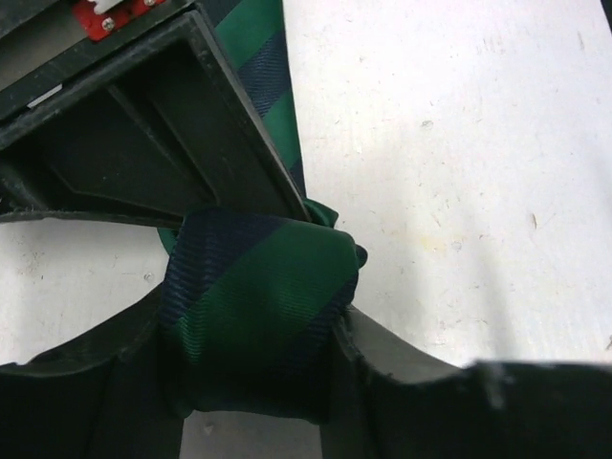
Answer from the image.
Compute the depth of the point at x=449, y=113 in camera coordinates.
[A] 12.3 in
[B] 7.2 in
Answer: B
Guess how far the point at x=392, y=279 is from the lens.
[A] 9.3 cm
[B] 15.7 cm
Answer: B
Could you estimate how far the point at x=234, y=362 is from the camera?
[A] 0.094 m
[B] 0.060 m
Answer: A
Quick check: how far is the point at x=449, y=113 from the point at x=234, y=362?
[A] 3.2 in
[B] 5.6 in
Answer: B
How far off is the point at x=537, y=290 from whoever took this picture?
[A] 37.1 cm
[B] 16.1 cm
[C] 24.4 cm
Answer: B
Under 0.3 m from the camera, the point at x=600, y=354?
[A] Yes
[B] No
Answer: A
